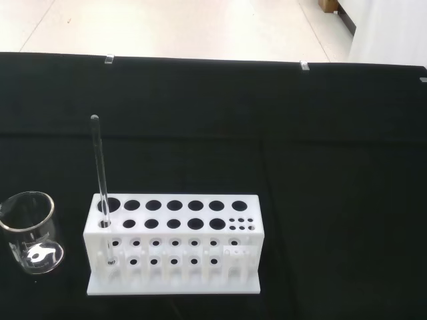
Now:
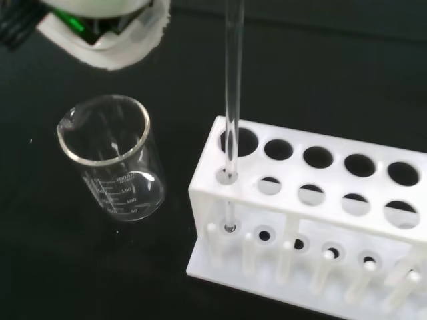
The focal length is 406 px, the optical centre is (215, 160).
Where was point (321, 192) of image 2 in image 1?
[158, 223]
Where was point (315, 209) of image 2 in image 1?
[154, 229]
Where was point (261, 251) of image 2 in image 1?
[132, 270]
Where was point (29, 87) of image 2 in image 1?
out of view
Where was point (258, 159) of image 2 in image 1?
[121, 212]
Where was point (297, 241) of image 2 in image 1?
[153, 260]
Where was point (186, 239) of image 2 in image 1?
[84, 276]
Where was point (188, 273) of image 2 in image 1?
[88, 293]
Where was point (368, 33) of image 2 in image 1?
[182, 138]
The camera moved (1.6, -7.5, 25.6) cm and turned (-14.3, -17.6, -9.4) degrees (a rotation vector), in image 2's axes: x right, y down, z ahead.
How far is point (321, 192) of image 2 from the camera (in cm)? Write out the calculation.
Same point in image 1: (158, 223)
Lens distortion: small
Without the rotation = (158, 223) rotated by (14.3, 17.6, 9.4) degrees = (283, 121)
Disparity in y = 121 - 192 = -71 px
Pixels from centre = 121 - 160 = -39 px
Depth = (focal length × move down - pixels from centre × move ahead) / disparity = (406 × (-7.5) - (-39) × 25.6) / (-71) = (-3045 - (-998.4)) / (-71) = -2046.6 / (-71) = 28.8 cm
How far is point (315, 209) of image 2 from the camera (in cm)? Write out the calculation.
Same point in image 1: (154, 229)
Lens distortion: small
Without the rotation = (154, 229) rotated by (14.3, 17.6, 9.4) degrees = (278, 126)
Disparity in y = 126 - 209 = -83 px
Pixels from centre = 126 - 160 = -34 px
Depth = (focal length × move down - pixels from centre × move ahead) / disparity = (406 × (-7.5) - (-34) × 25.6) / (-83) = (-3045 - (-870.4)) / (-83) = -2174.6 / (-83) = 26.2 cm
